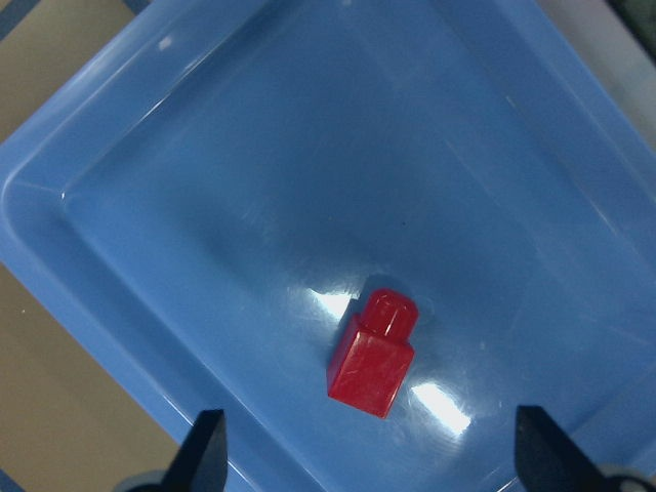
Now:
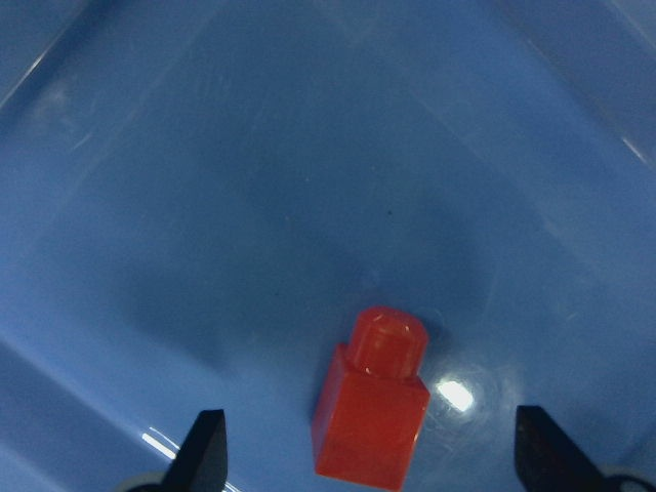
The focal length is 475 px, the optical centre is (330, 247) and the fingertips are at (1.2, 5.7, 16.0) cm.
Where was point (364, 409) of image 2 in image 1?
[367, 355]
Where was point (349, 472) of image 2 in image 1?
[351, 398]
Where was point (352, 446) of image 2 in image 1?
[355, 380]
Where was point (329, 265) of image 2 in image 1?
[355, 255]
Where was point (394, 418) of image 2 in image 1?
[387, 365]
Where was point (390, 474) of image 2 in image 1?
[379, 404]
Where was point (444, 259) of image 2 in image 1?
[439, 264]
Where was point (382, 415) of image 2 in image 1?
[379, 362]
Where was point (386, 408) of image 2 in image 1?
[383, 357]
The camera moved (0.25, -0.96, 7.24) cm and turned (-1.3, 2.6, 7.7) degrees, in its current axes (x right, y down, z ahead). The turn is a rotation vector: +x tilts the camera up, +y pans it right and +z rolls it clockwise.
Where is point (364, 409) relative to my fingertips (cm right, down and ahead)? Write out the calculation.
Match in image 1: (367, 355)
Lens distortion: small
Corrected for the turn = (367, 355) rotated by (1.3, -2.6, -7.7) degrees = (359, 339)
Shift in y = 339 - 409 = -70 px
Pixels from centre = 339 - 247 = 92 px
Depth = (focal length × move down - pixels from centre × move ahead) / shift = (475 × (-0.96) - 92 × 7.24) / (-70) = (-456 - 666.08) / (-70) = -1122.08 / (-70) = 16.0 cm
Right of the camera = (x - centre x) × depth / focal length = (364 - 330) × 16.0 / 475 = 1.1 cm
Down from the camera = (y - centre y) × depth / focal length = (409 - 247) × 16.0 / 475 = 5.5 cm
Offset = (right, down, depth) - fingertips = (1.1, 5.5, 16.0) - (1.2, 5.7, 16.0) = (-0.1, -0.2, 0.0) cm
Would the fingertips close on that exact spot? yes
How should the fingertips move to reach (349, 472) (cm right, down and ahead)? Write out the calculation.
Match in image 1: (351, 398)
Lens distortion: small
Corrected for the turn = (351, 398) rotated by (1.3, -2.6, -7.7) degrees = (349, 383)
Shift in y = 383 - 472 = -89 px
Pixels from centre = 383 - 247 = 136 px
Depth = (focal length × move down - pixels from centre × move ahead) / shift = (475 × (-0.96) - 136 × 7.24) / (-89) = (-456 - 984.64) / (-89) = -1440.64 / (-89) = 16.2 cm
Right of the camera = (x - centre x) × depth / focal length = (349 - 330) × 16.2 / 475 = 0.6 cm
Down from the camera = (y - centre y) × depth / focal length = (472 - 247) × 16.2 / 475 = 7.7 cm
Offset = (right, down, depth) - fingertips = (0.6, 7.7, 16.2) - (1.2, 5.7, 16.0) = (-0.6, 2.0, 0.2) cm
Would the fingertips close on that exact spot? no
